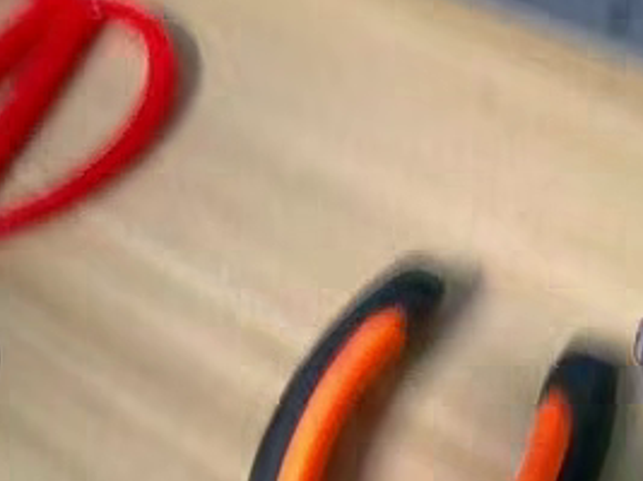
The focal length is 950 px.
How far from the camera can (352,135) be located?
22.5cm

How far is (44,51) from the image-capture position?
24.3 cm

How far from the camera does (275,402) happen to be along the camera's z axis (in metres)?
0.194

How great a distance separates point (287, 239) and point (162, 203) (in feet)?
0.107

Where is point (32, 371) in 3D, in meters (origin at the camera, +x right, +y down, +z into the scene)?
(-0.064, 0.029, 0.205)

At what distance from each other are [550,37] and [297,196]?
2.78 inches

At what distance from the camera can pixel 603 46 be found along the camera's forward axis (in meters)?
0.227

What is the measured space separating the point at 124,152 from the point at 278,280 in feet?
0.169

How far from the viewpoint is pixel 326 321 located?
0.202 meters

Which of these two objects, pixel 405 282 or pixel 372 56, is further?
pixel 372 56

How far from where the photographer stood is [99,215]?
0.223 m

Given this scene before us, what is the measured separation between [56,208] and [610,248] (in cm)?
12.5

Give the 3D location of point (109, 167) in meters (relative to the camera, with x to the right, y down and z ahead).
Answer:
(-0.051, -0.018, 0.225)

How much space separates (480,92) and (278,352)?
7.8cm

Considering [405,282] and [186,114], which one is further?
[186,114]

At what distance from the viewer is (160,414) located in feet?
0.644

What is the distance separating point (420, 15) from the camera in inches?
9.39

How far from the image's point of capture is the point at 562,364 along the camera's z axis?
18.3cm

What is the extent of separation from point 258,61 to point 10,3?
0.079 metres

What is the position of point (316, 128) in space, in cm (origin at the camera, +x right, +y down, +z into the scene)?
(-0.1, -2.6, 22.7)
